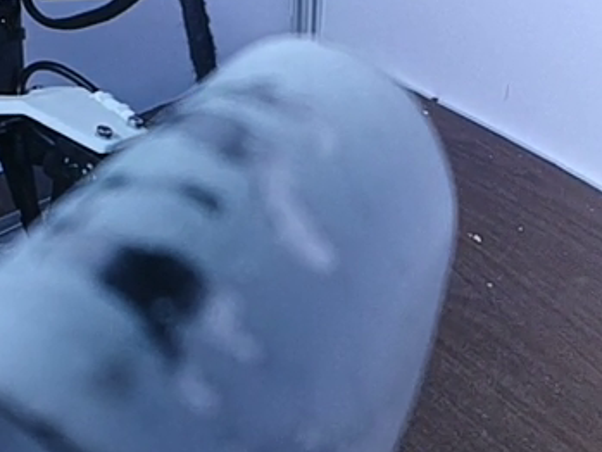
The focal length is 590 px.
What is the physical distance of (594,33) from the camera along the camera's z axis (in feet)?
1.715

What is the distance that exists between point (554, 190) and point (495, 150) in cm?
8.0

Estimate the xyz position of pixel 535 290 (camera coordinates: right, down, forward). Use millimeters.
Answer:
(189, 51, 445)

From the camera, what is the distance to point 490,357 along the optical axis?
39.3 centimetres

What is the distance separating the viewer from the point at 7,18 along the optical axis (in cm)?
23.8

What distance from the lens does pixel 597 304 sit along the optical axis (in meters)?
0.437

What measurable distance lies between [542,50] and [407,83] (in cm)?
20.1

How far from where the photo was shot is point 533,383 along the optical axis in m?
0.377

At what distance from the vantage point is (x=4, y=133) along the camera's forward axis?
24.2 cm

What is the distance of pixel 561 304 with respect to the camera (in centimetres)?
43.5

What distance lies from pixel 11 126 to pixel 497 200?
0.432m

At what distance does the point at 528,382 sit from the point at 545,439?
0.150ft

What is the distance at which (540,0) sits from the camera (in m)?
0.549

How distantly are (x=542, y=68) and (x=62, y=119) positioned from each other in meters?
0.524

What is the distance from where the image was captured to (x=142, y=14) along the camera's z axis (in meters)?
0.616

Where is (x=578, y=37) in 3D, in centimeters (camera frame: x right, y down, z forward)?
(29.0, -18.9, 53.6)

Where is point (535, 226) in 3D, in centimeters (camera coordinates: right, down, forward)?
(21.5, 0.1, 50.8)

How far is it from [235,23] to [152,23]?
0.430ft
